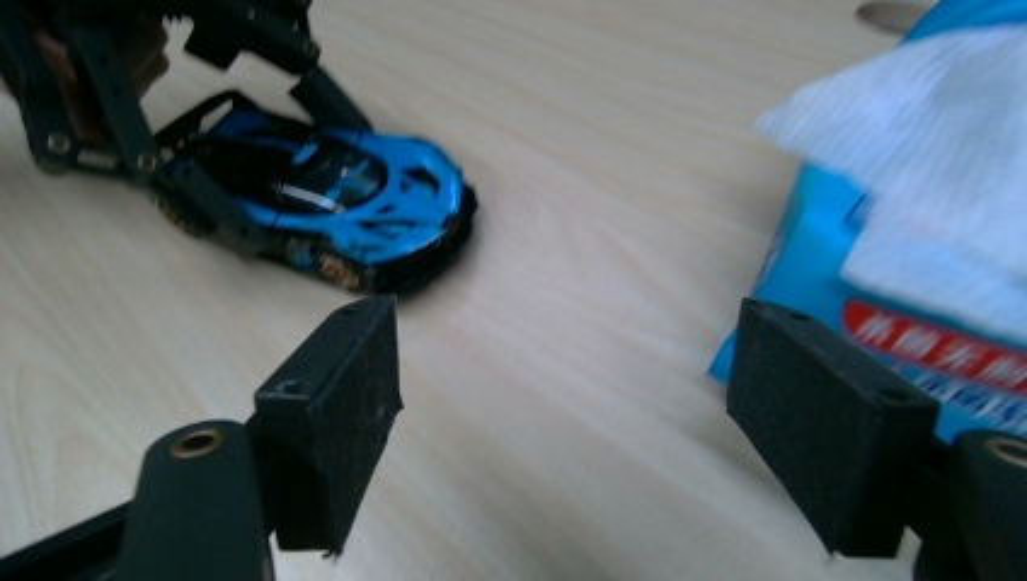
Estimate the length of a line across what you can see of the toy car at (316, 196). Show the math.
True size ≈ 10.8 cm
Endpoints: (167, 158), (467, 235)
Size in pixels = √((467 - 167)² + (235 - 158)²) = 310 px
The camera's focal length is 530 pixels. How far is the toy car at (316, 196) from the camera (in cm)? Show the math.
Distance = focal length · true size / size in pixels = 530 · 10.8 / 310 = 18.5 cm
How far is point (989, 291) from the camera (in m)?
0.109
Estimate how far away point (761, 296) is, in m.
0.139
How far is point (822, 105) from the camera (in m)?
0.168
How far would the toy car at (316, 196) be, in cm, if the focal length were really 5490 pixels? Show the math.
Distance = focal length · true size / size in pixels = 5490 · 10.8 / 310 = 191.3 cm
